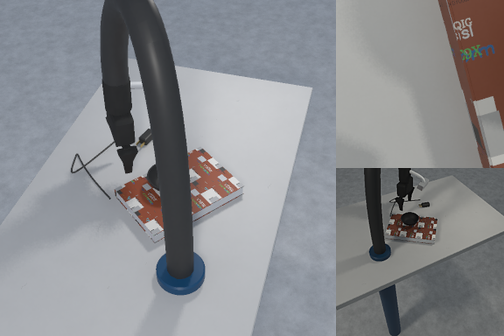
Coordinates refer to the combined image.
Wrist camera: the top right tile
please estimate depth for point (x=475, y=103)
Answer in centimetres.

Roughly 15.4 centimetres.

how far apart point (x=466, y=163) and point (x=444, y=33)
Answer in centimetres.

roughly 6.4 centimetres

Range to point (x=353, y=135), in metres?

About 0.175 metres.

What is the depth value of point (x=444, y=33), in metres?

That's 0.170 metres.

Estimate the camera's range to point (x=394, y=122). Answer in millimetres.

About 176 millimetres from the camera.

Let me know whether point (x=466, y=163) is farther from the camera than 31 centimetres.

no

